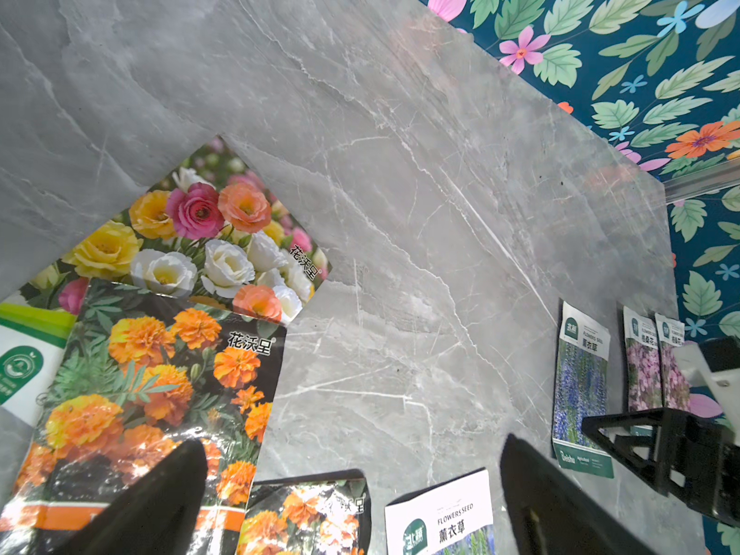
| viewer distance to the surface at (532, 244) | 15 in. |
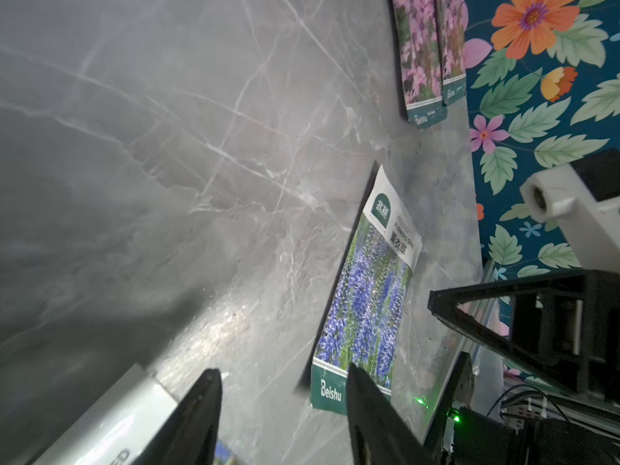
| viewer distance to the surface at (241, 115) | 5 in. |
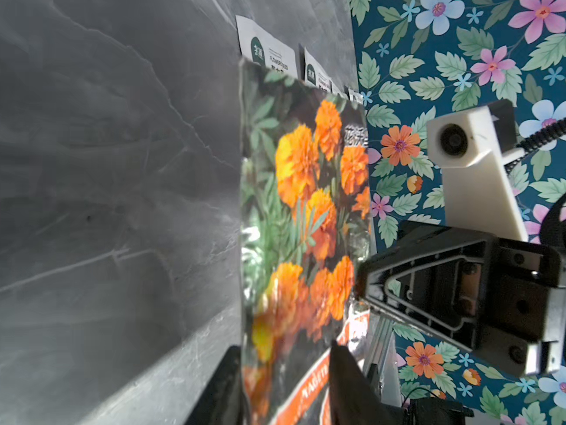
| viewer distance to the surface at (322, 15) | 17 in. |
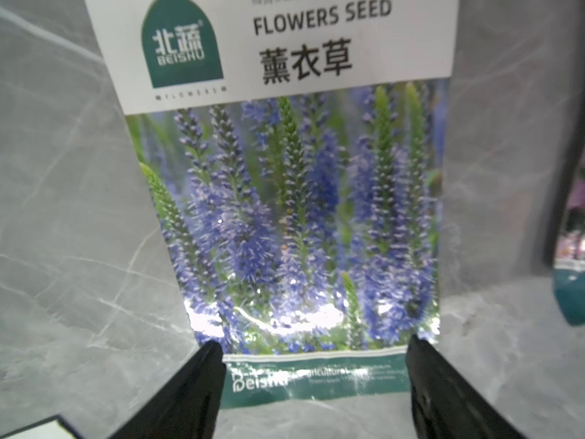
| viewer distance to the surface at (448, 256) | 4 in. |
